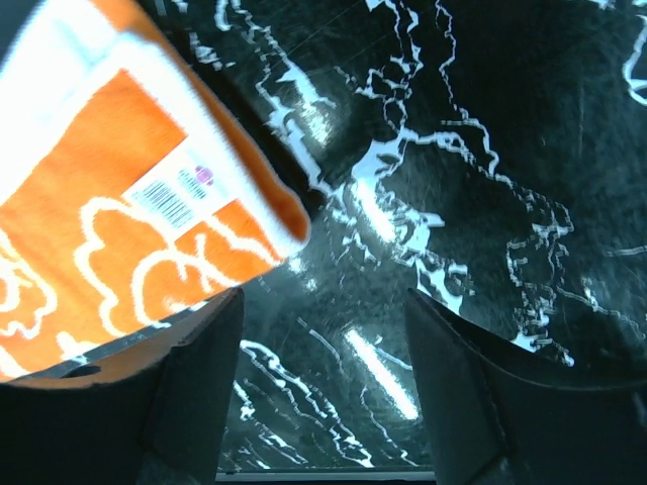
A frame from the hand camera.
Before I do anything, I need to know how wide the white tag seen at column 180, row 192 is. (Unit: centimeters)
3.0 cm
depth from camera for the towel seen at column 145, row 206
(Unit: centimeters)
18.4 cm
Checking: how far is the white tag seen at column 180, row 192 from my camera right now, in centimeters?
17.4 cm
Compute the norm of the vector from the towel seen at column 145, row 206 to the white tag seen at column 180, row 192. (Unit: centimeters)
2.3 cm
